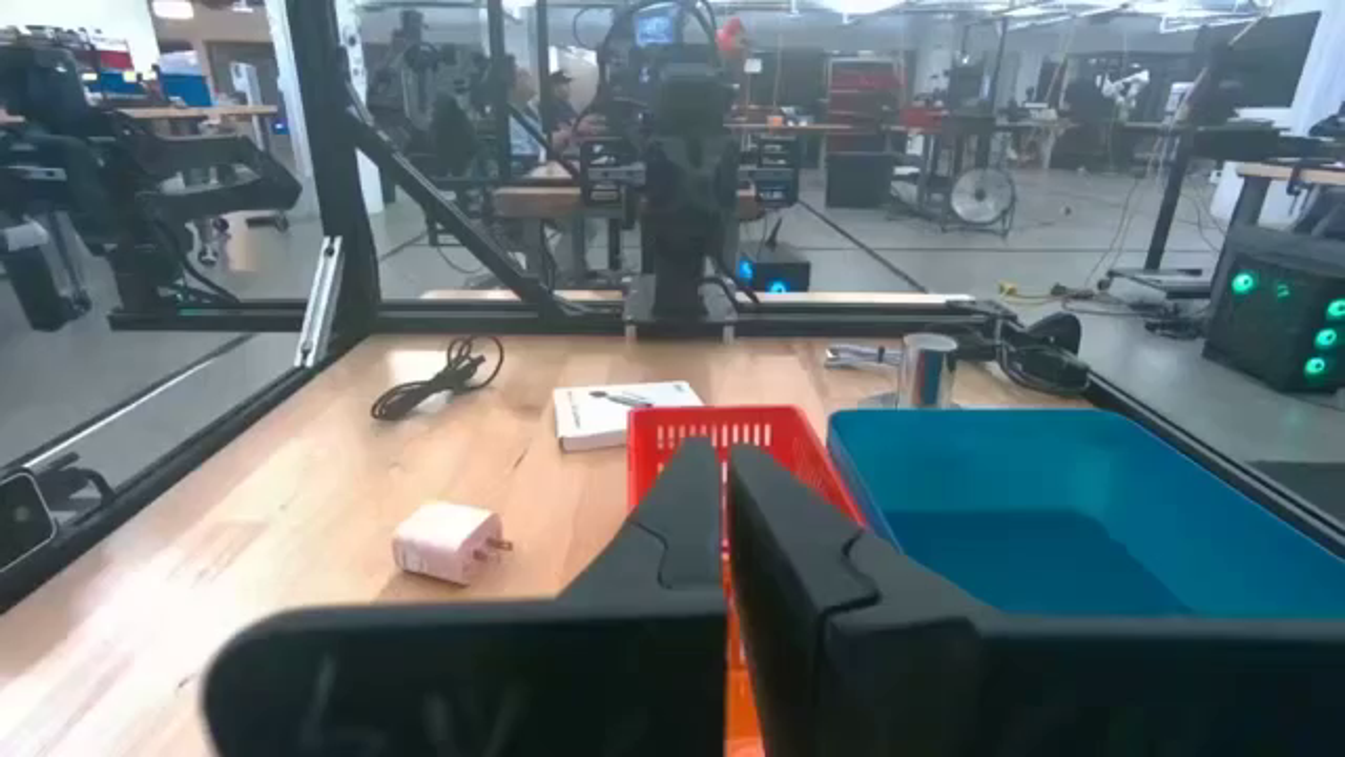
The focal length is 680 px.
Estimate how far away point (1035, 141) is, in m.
4.43
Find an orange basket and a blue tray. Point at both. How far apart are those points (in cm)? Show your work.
Orange basket: at (772, 430), depth ~ 45.2 cm
Blue tray: at (1043, 503), depth ~ 43.7 cm
Gap in the image plane ~ 17.9 cm
Depth gap = 45.2 - 43.7 = 1.5 cm
Total distance = sqrt(gap in the image plane**2 + depth gap**2) = sqrt(17.9**2 + 1.5**2) = 18.0 cm
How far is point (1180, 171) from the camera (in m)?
3.69
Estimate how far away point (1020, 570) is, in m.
0.38
